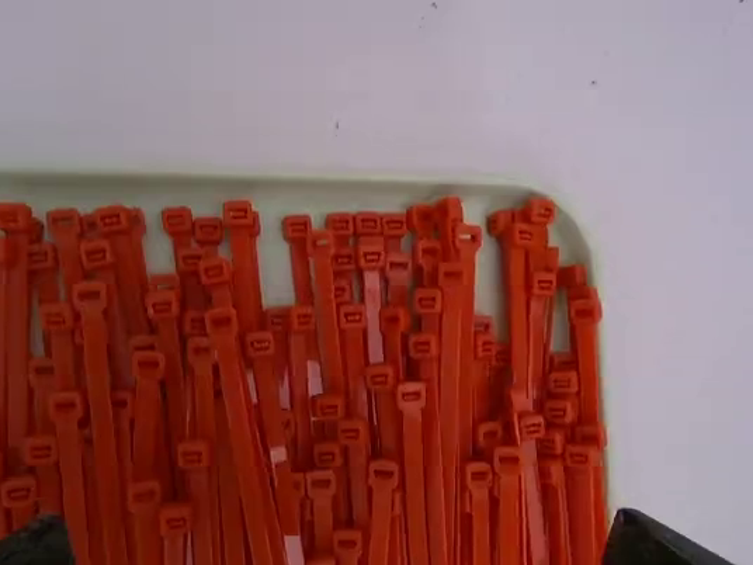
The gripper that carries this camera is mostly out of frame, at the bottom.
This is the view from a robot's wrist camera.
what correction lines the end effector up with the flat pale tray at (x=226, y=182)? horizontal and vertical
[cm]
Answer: Left: 3.7 cm, up: 4.1 cm
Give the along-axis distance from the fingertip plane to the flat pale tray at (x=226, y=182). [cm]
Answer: Around 11.4 cm
